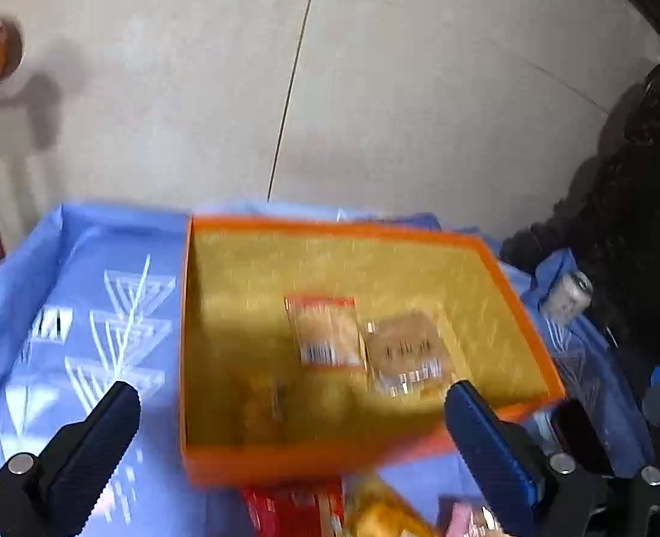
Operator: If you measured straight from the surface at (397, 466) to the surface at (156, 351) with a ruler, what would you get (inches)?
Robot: Roughly 10.6 inches.
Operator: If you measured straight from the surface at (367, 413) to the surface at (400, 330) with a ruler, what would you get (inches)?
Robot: Roughly 4.0 inches.
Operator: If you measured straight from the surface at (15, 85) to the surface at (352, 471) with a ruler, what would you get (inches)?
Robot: Roughly 21.8 inches.
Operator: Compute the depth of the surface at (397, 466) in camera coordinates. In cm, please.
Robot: I'd estimate 32.5 centimetres.
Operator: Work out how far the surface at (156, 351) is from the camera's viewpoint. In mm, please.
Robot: About 340 millimetres.
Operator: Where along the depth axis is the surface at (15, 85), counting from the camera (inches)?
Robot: 11.0 inches.
